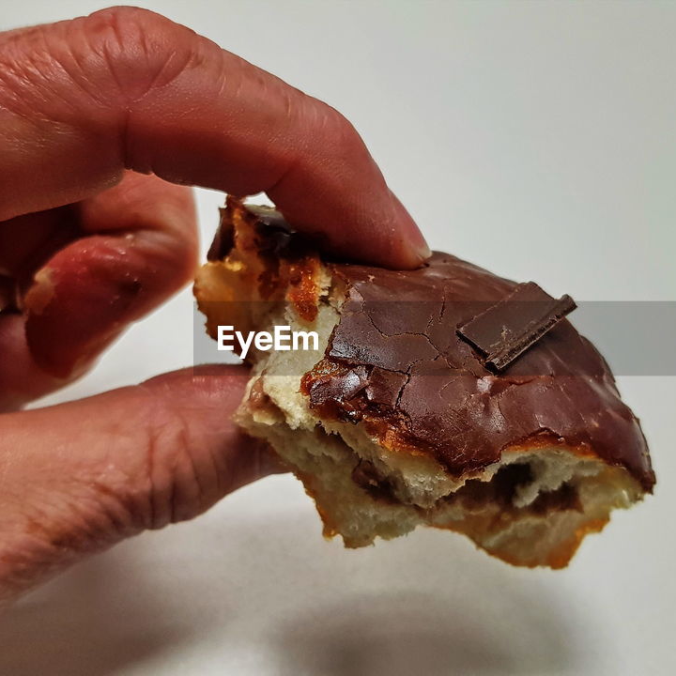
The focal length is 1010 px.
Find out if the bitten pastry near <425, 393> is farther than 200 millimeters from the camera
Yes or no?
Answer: No.
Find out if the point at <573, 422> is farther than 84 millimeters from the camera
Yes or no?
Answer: Yes.
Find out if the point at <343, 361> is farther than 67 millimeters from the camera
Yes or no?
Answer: Yes.
